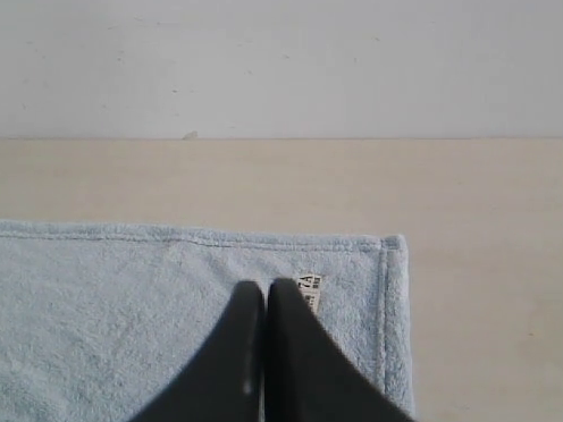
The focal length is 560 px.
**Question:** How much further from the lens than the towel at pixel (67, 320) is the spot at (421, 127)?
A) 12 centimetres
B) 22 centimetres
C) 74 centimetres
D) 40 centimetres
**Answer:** B

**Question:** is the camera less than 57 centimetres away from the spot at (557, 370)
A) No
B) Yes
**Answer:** B

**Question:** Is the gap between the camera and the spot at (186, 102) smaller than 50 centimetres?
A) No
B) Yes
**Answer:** A

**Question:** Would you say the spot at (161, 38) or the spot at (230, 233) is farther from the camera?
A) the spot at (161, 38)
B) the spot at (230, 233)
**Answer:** A

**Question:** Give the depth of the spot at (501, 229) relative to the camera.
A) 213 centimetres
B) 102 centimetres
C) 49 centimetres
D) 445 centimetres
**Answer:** C

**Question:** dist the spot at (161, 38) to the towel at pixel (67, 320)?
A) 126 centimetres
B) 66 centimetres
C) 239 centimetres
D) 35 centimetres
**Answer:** D

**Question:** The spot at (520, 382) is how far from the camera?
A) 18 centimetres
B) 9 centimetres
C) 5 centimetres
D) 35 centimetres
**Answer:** D

